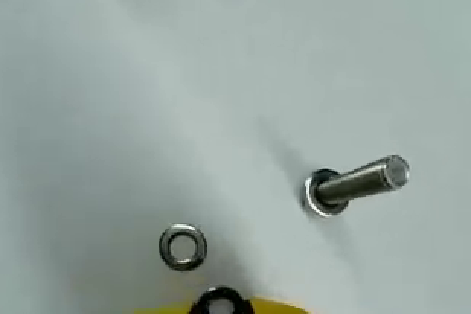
Prompt: how wide the small washer at (177, 230) is, in millimetres? Just the number.
Response: 19

Prompt: Please report the distance between the lens and the small washer at (177, 230). (Unit: millimetres) Just the number.
Response: 127

